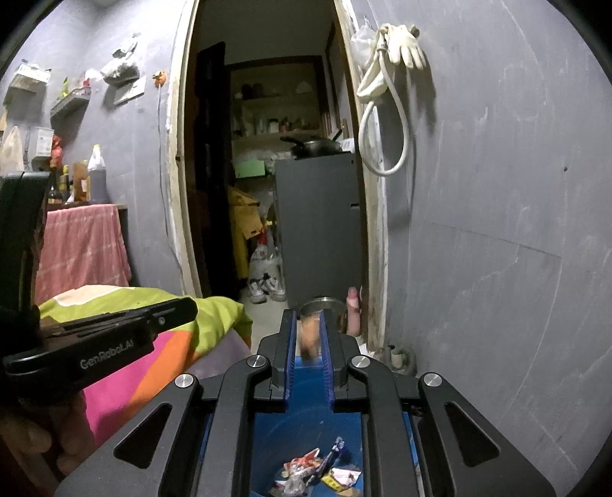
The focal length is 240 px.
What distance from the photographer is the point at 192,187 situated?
84.2 cm

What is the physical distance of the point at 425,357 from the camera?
0.705 meters

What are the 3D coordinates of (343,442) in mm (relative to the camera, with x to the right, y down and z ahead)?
(75, 354, 334)

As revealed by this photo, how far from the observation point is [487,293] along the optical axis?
0.409 m

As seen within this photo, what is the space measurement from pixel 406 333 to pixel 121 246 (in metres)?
1.155

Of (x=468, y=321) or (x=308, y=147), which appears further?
(x=308, y=147)

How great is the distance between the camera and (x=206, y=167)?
1402 millimetres

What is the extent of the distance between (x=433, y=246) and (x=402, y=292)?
0.275 meters

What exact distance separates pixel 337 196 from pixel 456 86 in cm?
80.8

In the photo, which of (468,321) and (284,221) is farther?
(284,221)

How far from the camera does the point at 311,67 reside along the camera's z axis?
1.723m

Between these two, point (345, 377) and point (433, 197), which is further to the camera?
point (433, 197)

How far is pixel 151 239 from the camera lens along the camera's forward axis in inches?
29.79

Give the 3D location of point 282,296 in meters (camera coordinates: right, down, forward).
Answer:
(-0.143, 0.273, 1.547)

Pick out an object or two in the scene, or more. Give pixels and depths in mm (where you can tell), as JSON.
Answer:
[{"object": "grey cabinet", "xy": [319, 226], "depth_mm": 1160}, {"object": "doorway", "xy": [268, 172]}, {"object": "blurred orange-brown scrap", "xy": [309, 338]}, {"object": "grey wall", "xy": [497, 229], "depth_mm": 365}]

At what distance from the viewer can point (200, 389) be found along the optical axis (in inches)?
2.38

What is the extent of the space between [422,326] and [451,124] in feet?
2.146

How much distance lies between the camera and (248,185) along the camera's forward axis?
1.868 meters
